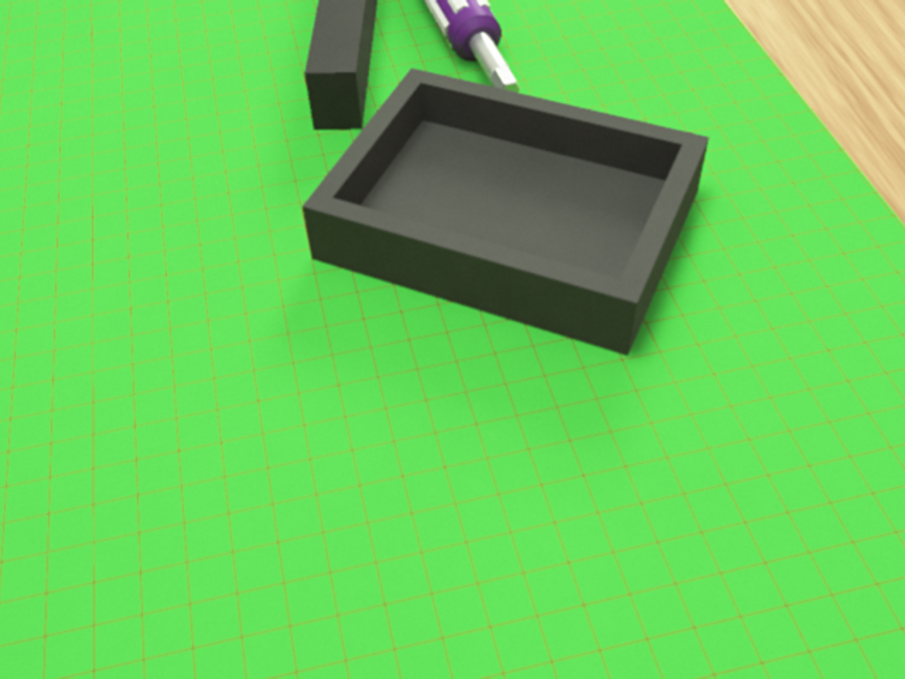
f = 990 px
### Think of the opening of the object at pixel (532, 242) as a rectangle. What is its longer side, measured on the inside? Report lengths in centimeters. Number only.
8.9

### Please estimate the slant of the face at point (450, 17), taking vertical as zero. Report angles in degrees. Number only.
39

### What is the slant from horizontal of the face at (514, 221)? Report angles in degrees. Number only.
0

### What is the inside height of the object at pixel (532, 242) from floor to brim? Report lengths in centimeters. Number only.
1.5

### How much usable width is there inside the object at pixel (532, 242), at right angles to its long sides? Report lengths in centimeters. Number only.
6.2

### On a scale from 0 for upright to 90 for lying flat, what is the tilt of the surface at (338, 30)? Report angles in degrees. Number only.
90

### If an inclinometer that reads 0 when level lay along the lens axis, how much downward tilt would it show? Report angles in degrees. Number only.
49

